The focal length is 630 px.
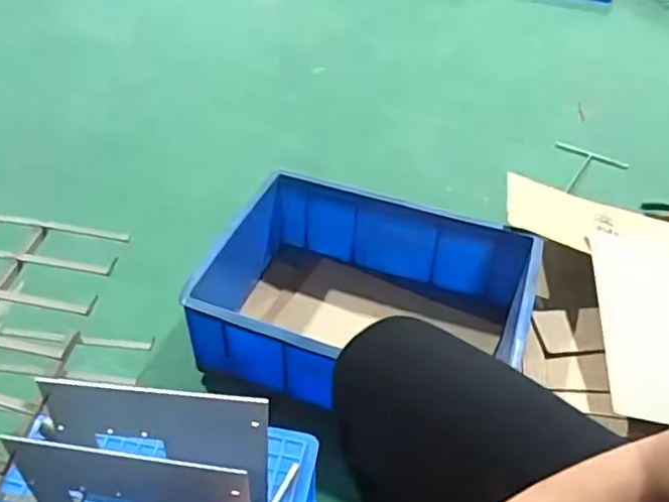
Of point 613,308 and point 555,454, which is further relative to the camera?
point 613,308

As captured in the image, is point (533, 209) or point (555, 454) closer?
point (555, 454)

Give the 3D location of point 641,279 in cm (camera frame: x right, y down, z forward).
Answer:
(72.7, 6.8, 151.6)

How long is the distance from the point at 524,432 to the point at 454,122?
1.577 m

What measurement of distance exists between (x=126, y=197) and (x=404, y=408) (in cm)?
147.9

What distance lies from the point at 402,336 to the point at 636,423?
454 millimetres

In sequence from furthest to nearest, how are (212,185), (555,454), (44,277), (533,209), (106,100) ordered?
(212,185), (106,100), (533,209), (44,277), (555,454)

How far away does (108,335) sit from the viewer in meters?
1.292

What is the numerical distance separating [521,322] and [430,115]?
3.772 ft

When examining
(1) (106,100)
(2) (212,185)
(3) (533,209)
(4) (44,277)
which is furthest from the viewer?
(2) (212,185)

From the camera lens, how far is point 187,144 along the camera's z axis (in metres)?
1.843

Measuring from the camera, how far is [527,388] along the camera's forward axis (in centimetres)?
54.5

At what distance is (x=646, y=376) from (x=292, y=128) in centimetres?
116.5

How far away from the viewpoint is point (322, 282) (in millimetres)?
1231

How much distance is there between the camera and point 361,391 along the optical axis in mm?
557

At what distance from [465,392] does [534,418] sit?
0.194ft

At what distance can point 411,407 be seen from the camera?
1.818 feet

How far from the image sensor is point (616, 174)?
1642mm

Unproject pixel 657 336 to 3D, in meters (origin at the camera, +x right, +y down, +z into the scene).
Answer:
(0.778, 0.205, 1.544)

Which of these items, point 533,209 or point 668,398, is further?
point 668,398

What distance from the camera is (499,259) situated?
1.126 meters

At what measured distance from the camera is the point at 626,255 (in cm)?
149.5

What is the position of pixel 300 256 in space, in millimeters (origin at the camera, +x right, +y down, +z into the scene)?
(-68, 11, 1265)
